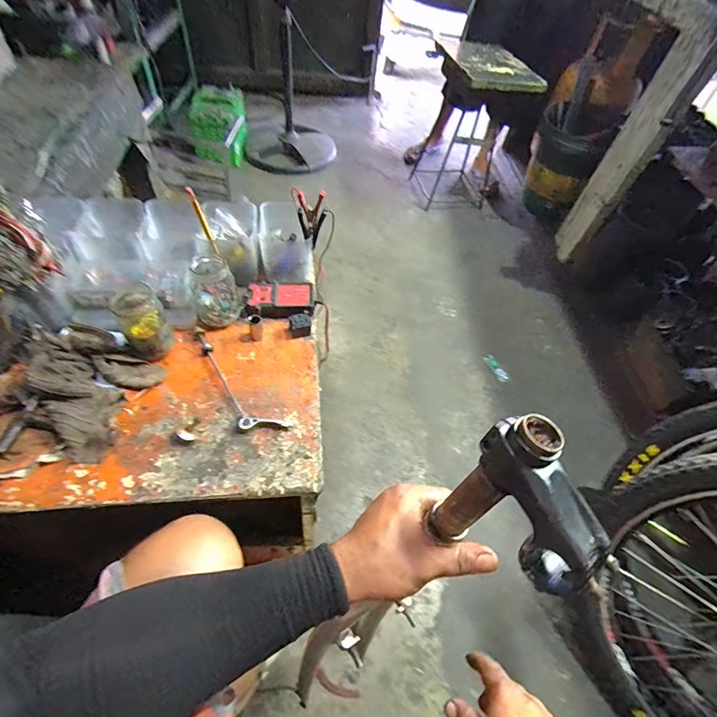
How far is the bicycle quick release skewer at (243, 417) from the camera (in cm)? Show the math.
Endpoints: (193, 331), (286, 430)
Real size ≈ 19.2 cm
Size in the image = √((286 − 193)² + (430 − 331)²) = 136 px
Focal length ≈ 410 px
Depth = focal length × real size / size in the image = 410 × 19.2 / 136 = 57.9 cm
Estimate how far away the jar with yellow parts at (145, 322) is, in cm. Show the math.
Endpoints: (127, 287), (161, 360)
Real size ≈ 11.1 cm
Size in the image = √((161 − 127)² + (360 − 287)²) = 81 px
Depth = focal length × real size / size in the image = 410 × 11.1 / 81 = 56.2 cm
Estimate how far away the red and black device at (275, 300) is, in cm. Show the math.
Endpoints: (246, 301), (314, 301)
Real size ≈ 11.2 cm
Size in the image = 314 − 246 = 68 px
Depth = focal length × real size / size in the image = 410 × 11.2 / 68 = 67.5 cm
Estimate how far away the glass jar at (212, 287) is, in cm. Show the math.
Endpoints: (204, 256), (224, 328)
Real size ≈ 11.2 cm
Size in the image = √((224 − 204)² + (328 − 256)²) = 75 px
Depth = focal length × real size / size in the image = 410 × 11.2 / 75 = 61.2 cm
